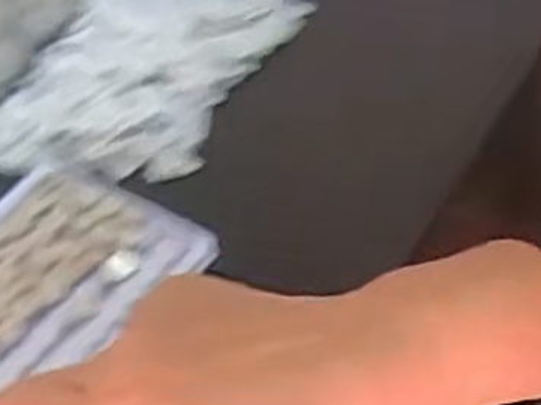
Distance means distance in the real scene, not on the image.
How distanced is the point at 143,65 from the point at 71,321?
14.3cm

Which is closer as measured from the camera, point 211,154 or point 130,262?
point 130,262

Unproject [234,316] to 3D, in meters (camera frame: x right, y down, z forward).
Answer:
(-0.011, 0.035, 0.320)

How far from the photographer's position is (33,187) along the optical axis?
0.475m

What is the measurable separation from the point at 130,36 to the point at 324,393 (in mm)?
271

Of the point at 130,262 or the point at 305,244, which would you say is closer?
the point at 130,262

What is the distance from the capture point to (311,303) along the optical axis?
337 millimetres

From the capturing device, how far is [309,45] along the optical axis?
1.781 feet

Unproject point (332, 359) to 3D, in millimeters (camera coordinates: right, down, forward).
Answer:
(18, 46, 309)

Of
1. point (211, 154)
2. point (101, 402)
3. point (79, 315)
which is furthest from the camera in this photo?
point (211, 154)

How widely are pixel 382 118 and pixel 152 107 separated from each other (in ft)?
0.372

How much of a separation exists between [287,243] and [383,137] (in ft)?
0.255

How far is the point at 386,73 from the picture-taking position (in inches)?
21.15

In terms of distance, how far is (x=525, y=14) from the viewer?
23.96 inches

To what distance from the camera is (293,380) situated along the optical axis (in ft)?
0.993

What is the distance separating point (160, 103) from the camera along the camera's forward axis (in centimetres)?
51.1

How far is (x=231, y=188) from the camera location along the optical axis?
53.1 cm

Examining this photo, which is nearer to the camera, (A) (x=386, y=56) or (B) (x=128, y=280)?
(B) (x=128, y=280)

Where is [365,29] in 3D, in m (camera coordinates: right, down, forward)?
(0.050, -0.091, 0.550)

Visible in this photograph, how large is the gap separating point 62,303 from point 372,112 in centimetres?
18.7

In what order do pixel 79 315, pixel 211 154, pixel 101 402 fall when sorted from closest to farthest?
1. pixel 101 402
2. pixel 79 315
3. pixel 211 154

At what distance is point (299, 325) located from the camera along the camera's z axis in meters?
0.323

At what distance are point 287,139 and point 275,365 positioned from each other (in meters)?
0.233
